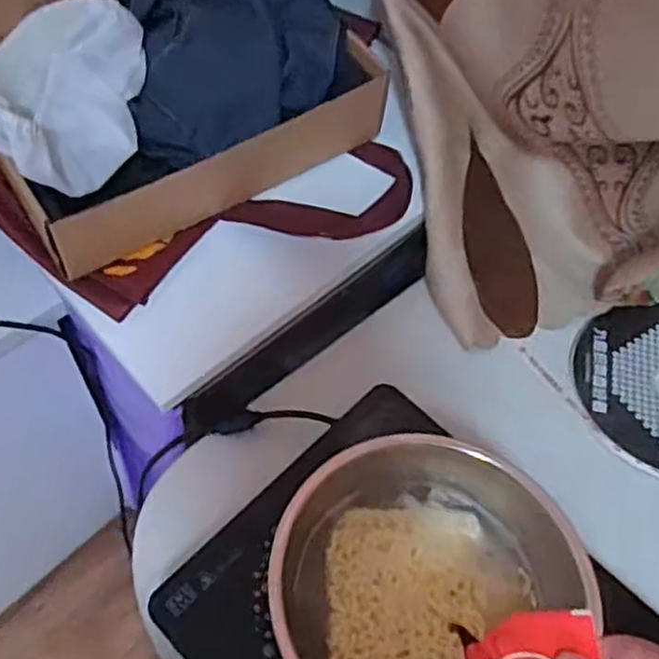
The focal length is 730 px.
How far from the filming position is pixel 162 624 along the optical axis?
0.539 meters

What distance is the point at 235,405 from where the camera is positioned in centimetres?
69.9

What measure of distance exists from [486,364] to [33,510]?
108.4 centimetres

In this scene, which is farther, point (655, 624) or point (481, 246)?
point (481, 246)

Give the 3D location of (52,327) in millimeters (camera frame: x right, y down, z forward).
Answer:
(-306, -2, 771)

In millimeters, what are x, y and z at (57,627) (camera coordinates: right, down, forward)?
(-462, 502, 1181)

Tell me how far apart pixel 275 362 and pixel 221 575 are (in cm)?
23.2

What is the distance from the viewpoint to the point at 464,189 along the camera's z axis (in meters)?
0.753

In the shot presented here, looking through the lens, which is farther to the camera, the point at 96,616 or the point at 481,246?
the point at 96,616

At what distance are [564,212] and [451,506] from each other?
0.378 meters

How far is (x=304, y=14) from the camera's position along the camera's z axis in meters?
0.740

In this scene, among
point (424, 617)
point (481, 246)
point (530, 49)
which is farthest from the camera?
point (481, 246)

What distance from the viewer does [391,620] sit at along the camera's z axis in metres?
0.524

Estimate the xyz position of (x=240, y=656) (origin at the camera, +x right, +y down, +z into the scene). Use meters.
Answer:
(-0.068, 0.240, 0.532)

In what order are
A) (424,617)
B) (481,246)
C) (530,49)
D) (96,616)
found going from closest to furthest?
(424,617) < (530,49) < (481,246) < (96,616)

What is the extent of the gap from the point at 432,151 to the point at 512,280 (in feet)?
0.511

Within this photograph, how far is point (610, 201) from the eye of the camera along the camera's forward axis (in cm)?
76.4

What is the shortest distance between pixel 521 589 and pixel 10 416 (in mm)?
1107

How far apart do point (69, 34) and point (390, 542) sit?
0.533m

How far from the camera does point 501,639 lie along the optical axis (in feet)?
1.417

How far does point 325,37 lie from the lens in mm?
745

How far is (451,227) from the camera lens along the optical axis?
29.33 inches
